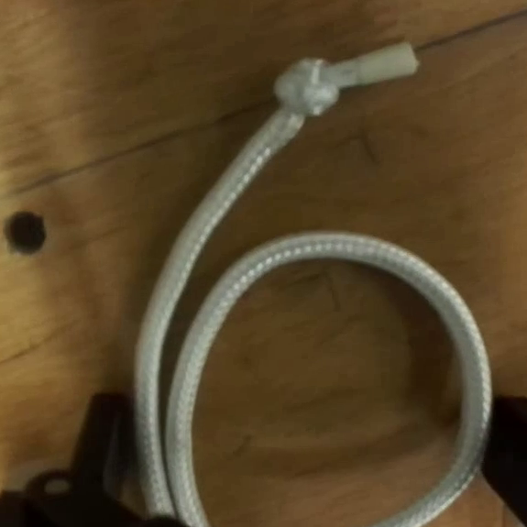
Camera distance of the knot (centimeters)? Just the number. 14
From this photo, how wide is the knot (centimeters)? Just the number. 1
